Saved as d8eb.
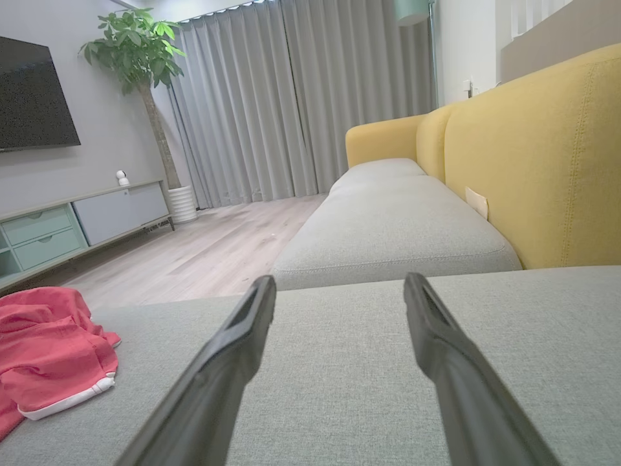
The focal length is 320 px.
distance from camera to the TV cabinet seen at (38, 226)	6.6 feet
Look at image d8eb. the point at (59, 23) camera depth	9.0 feet
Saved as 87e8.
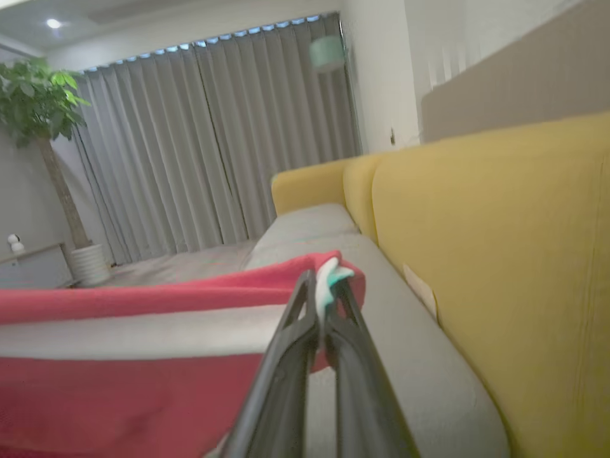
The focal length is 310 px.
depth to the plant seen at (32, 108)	8.5 feet
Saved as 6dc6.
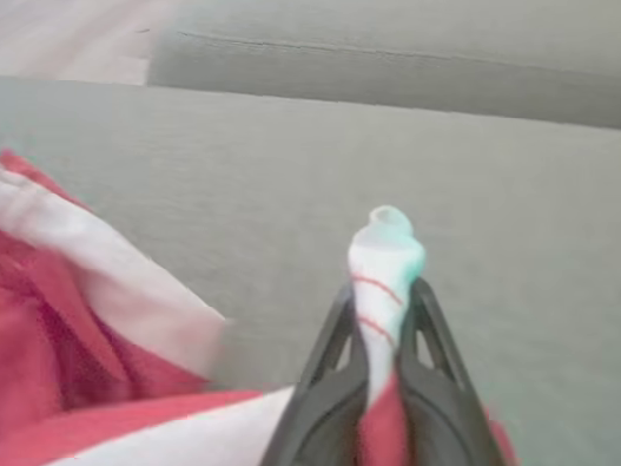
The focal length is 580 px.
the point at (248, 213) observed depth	0.9 feet
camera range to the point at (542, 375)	0.7 feet
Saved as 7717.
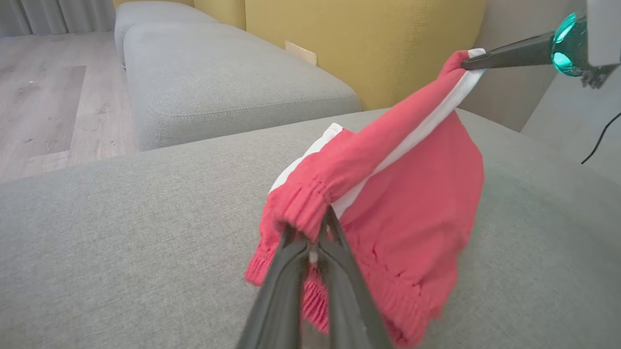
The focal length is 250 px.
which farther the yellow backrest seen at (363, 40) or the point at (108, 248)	the yellow backrest seen at (363, 40)
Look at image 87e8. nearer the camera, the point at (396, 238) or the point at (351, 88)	the point at (396, 238)
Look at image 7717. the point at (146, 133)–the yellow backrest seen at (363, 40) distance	2.0 feet
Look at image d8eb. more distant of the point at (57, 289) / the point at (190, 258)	the point at (190, 258)
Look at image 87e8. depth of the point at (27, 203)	9.1 feet
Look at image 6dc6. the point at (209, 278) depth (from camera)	0.8 feet
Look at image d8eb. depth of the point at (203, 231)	9.7 feet
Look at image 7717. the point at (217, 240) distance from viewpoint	0.7 feet
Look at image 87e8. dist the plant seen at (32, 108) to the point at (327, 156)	8.5 feet
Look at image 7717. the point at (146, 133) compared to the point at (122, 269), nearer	the point at (122, 269)
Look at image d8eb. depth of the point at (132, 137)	11.1 feet
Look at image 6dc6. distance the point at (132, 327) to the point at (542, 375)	0.5 feet
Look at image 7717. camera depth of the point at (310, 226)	0.3 feet
